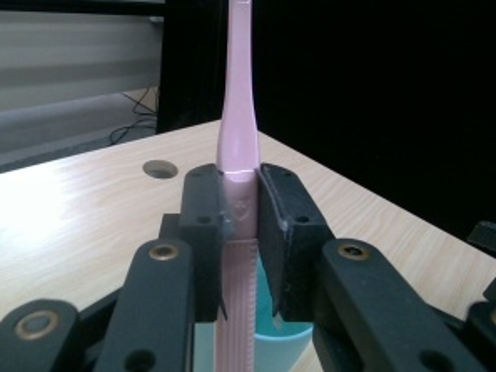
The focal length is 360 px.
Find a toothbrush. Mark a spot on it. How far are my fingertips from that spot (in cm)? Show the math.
Where the fingertips would meet: at (234, 196), depth ~ 11.4 cm
Toothbrush: at (236, 150), depth ~ 10.2 cm
Ahead = object depth - fingertip depth = 10.2 - 11.4 = -1.2 cm
Right of the fingertips ~ 0.0 cm
Down from the fingertips ~ -1.3 cm
Straight-line distance = sqrt(ahead**2 + right**2 + down**2) = sqrt((-1.2)**2 + 0.0**2 + (-1.3)**2) = 1.8 cm
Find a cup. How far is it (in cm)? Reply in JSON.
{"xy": [271, 349], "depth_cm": 19.7}
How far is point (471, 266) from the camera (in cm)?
44.5
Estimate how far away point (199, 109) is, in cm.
147.6
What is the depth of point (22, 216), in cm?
37.7
